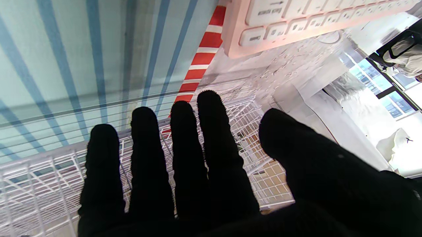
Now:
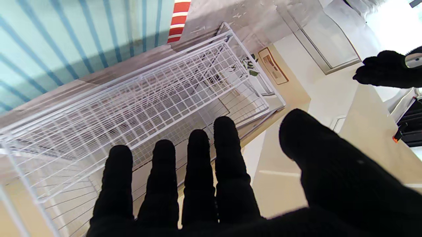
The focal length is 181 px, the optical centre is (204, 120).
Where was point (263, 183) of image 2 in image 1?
out of view
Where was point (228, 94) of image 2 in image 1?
hidden
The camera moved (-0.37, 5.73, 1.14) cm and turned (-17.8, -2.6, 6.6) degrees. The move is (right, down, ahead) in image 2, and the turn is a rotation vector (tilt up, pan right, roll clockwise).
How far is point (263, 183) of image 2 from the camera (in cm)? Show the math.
In image 1: out of view, so can't triangulate
Depth by eye ≈ 49.5 cm
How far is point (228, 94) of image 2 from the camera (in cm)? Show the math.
In image 1: hidden, so can't triangulate
Depth by eye ≈ 59.9 cm
